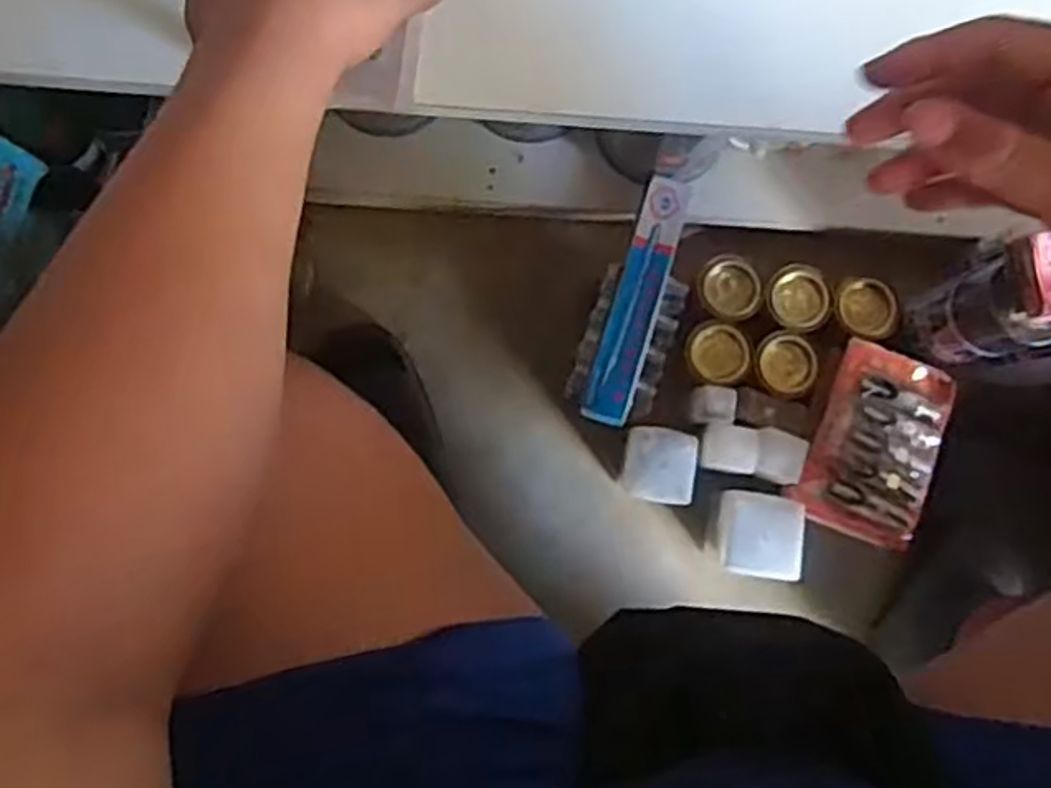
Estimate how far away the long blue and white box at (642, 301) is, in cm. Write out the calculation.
Edges: (668, 175), (602, 425)
Real size ≈ 21.0 cm
Size in the image = √((668 - 602)² + (425 - 175)²) = 259 px
Focal length ≈ 940 px
Distance = focal length · real size / size in the image = 940 · 21.0 / 259 = 76.2 cm
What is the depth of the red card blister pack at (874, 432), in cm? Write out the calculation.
Edges: (910, 356), (844, 537)
Real size ≈ 15.3 cm
Size in the image = √((910 - 844)² + (537 - 356)²) = 193 px
Distance = focal length · real size / size in the image = 940 · 15.3 / 193 = 74.5 cm
